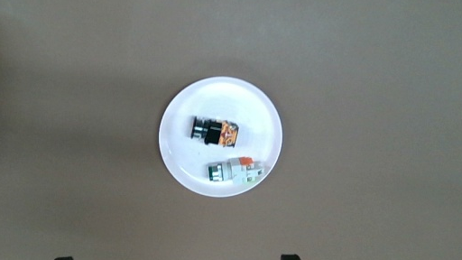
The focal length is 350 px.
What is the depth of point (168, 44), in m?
0.509
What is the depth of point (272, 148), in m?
0.538
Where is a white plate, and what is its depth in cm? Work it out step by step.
Location: (219, 97)
Endpoints: (159, 136), (281, 136)
Span in pixels = 281 - 159 = 122 px
Real span ≈ 18.6 cm
Depth = focal length × real span / span in pixels = 350 × 18.6 / 122 = 53.4 cm
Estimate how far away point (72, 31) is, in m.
0.503
